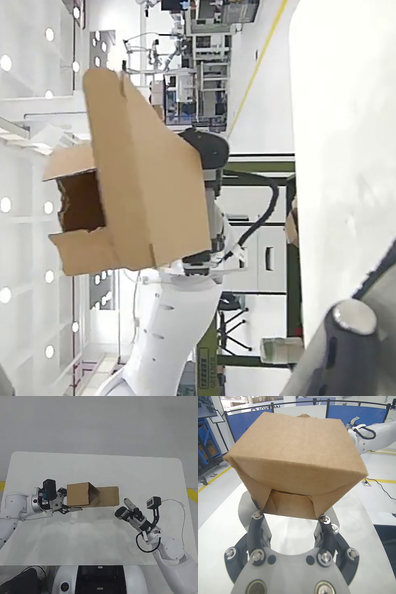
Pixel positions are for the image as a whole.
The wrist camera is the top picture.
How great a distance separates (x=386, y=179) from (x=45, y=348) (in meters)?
5.783

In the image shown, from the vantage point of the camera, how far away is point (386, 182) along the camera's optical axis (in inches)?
14.87

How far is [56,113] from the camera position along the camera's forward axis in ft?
14.873

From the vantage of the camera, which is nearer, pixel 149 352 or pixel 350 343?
pixel 350 343

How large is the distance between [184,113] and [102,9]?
7.506 ft

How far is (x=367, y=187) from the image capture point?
1.365 ft

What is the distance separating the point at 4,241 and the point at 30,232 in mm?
473

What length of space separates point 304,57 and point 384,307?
0.584 metres

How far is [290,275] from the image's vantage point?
4.052ft

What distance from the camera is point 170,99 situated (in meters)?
4.369

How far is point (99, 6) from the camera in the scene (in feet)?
17.694

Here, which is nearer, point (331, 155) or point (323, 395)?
point (323, 395)

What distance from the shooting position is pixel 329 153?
519 mm

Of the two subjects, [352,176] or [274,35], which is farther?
[274,35]

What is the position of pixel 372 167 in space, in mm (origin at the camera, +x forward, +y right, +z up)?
(405, 177, 32)

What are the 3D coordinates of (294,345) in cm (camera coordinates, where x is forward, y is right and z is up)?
(115.7, 28.6, -43.7)

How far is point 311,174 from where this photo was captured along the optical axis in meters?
0.592
